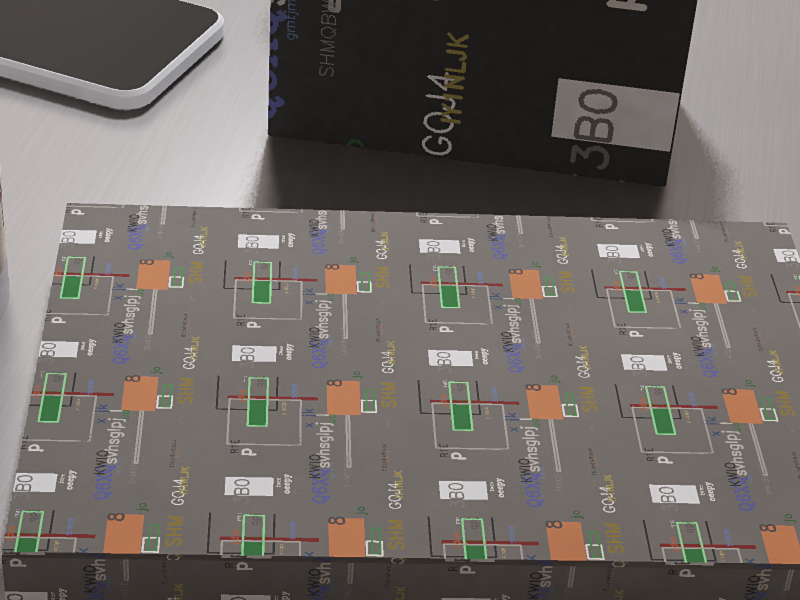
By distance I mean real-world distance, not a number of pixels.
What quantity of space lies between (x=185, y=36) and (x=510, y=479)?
27.0cm

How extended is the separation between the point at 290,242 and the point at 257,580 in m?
0.14

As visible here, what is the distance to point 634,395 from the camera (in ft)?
1.70

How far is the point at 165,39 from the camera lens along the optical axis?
2.256 ft

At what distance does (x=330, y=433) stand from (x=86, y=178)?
171 mm

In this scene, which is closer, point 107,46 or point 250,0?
point 107,46

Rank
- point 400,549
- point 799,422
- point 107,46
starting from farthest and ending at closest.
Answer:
point 107,46 → point 799,422 → point 400,549

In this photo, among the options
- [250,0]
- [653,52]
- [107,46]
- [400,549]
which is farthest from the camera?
[250,0]

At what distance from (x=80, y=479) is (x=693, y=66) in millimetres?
330

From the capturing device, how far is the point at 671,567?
46.6 cm

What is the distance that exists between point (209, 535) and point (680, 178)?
0.25 m

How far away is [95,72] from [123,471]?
22.5 centimetres

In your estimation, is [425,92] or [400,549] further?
[425,92]

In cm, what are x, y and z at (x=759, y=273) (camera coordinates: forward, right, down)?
(57.0, 10.9, -0.8)

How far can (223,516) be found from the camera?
1.543 feet

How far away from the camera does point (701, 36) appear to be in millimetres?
732

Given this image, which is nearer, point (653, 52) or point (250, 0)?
point (653, 52)

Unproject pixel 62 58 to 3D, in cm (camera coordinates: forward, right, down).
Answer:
(67.2, -12.0, -8.6)

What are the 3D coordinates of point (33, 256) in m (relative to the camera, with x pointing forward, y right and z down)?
(0.588, -0.114, -0.014)

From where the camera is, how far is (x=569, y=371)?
0.53 meters

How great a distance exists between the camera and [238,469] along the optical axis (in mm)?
485

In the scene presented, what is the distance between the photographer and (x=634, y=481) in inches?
19.29

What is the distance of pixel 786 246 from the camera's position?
1.910 feet
